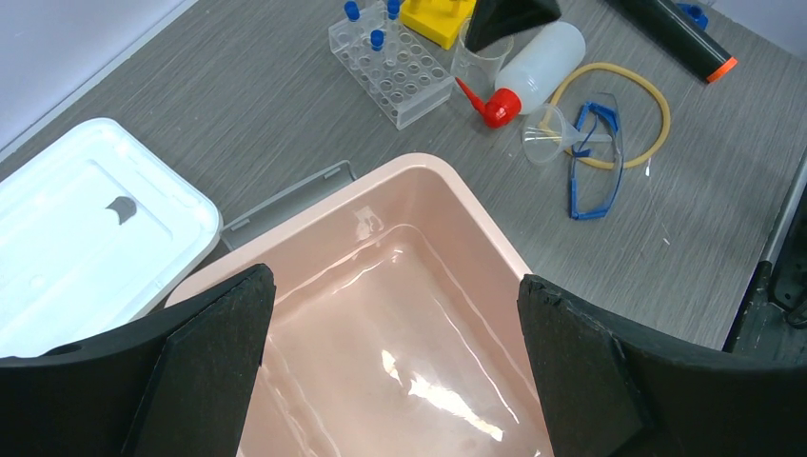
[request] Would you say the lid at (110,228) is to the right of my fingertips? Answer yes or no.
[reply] no
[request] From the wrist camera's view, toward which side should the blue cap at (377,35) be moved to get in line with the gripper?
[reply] right
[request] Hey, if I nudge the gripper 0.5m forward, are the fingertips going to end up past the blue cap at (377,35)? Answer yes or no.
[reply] yes
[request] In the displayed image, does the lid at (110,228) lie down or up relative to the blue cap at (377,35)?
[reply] down
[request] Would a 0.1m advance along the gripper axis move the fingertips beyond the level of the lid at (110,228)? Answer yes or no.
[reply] no
